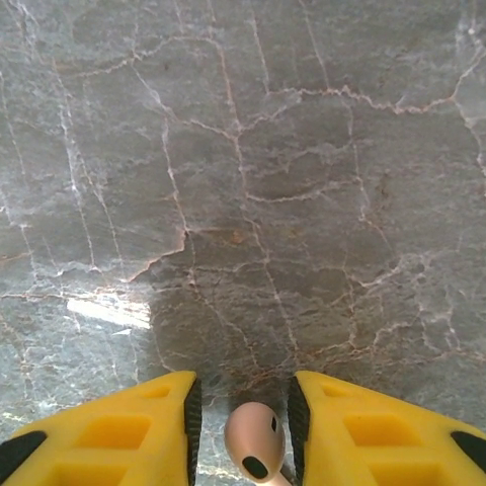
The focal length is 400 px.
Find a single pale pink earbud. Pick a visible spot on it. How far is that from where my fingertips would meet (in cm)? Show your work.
Where the fingertips would meet: at (246, 388), depth ~ 9.3 cm
Single pale pink earbud: at (256, 441), depth ~ 8.6 cm
Forward = object depth - fingertip depth = 8.6 - 9.3 = -0.7 cm
Right of the fingertips ~ 0.2 cm
Down from the fingertips ~ 0.9 cm
Total distance = sqrt(forward**2 + right**2 + down**2) = sqrt((-0.7)**2 + 0.2**2 + 0.9**2) = 1.2 cm
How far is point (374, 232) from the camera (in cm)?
8.0
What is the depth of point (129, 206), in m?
0.08
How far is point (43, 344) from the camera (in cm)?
9.7
